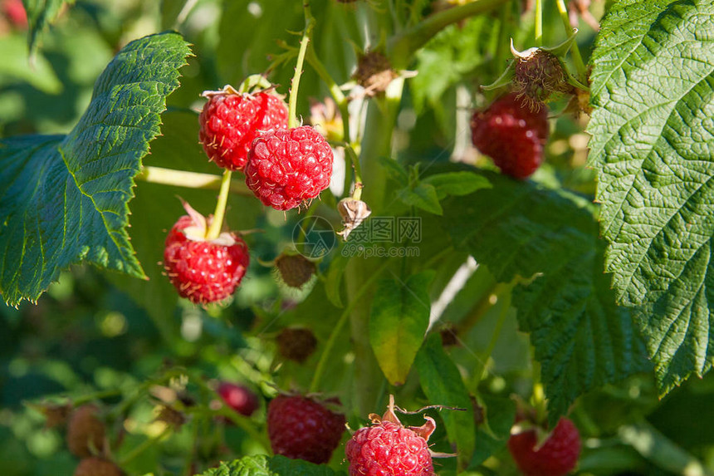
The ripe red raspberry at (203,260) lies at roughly 0.254m from the camera.
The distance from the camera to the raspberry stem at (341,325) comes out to 0.261m.
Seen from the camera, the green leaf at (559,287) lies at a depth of 0.268m.
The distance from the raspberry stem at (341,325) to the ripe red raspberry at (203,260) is 0.036m.
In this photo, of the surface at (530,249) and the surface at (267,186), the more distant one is the surface at (530,249).
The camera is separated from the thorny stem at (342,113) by 0.252m.
